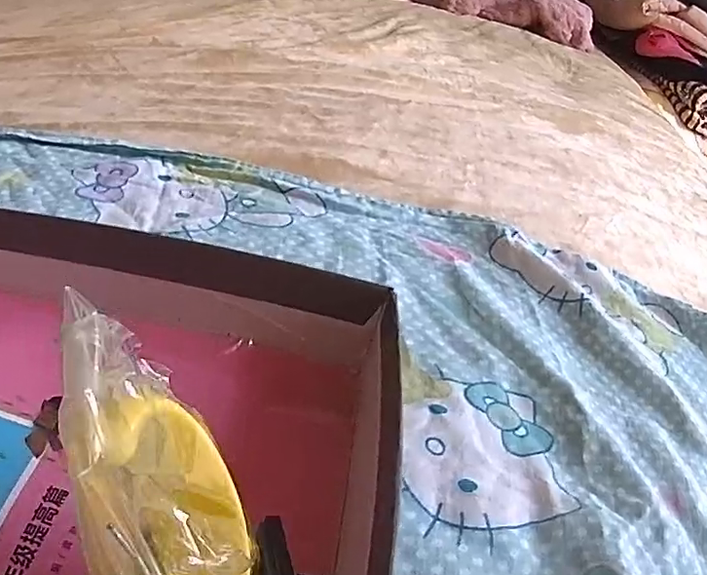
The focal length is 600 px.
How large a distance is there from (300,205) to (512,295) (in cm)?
12.0

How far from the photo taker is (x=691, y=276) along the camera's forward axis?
0.40m

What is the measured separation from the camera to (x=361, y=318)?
211mm

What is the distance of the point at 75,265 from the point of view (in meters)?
0.21

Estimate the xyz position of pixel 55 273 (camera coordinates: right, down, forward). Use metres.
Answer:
(-0.111, -0.008, 0.206)

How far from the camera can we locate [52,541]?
133mm

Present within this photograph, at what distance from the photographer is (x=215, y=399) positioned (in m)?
0.19

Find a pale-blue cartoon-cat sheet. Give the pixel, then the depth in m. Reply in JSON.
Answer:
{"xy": [654, 449], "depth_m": 0.228}

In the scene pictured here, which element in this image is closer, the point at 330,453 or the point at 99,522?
the point at 99,522

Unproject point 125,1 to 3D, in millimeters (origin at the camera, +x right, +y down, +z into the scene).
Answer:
(-294, -420, 739)

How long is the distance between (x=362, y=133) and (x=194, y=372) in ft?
0.94

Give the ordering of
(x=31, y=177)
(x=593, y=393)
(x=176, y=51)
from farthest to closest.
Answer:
(x=176, y=51)
(x=31, y=177)
(x=593, y=393)

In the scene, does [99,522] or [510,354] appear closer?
[99,522]

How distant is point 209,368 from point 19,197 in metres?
0.16

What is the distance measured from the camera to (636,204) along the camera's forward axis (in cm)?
49.4

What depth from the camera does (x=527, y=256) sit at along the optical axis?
0.32 m

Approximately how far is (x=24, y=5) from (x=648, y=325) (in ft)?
2.74

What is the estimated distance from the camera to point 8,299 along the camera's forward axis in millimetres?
205
